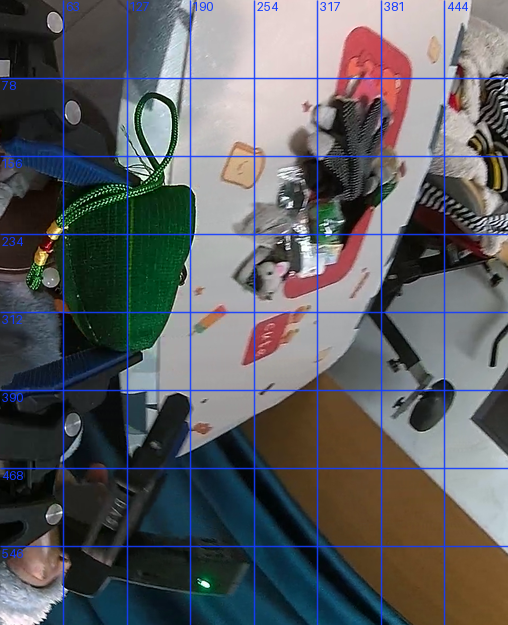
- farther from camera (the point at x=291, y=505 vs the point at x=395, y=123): The point at x=291, y=505.
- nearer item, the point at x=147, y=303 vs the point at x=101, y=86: The point at x=147, y=303.
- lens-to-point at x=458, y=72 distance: 21.4 inches.
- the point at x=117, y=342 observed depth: 4.4 inches.
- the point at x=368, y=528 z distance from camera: 26.6 inches.
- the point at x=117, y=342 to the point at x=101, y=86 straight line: 26.8 inches.
